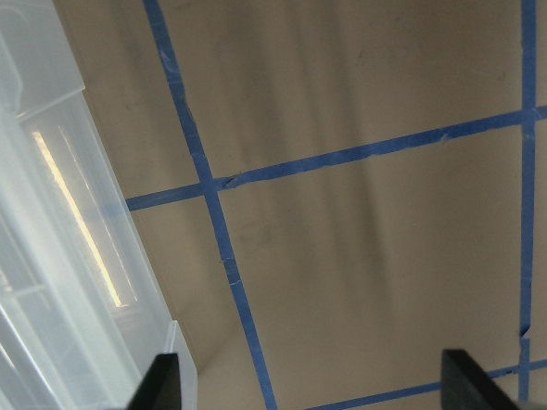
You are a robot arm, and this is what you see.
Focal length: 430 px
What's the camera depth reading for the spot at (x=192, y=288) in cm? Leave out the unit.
34.6
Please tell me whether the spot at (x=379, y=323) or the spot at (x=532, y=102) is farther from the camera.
spot at (x=379, y=323)
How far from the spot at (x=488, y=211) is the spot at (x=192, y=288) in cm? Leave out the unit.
24.0
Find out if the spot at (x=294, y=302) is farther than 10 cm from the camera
Yes.
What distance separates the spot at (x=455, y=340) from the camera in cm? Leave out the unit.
38.1
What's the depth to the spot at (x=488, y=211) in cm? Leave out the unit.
33.4
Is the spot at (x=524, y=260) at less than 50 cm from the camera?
Yes.
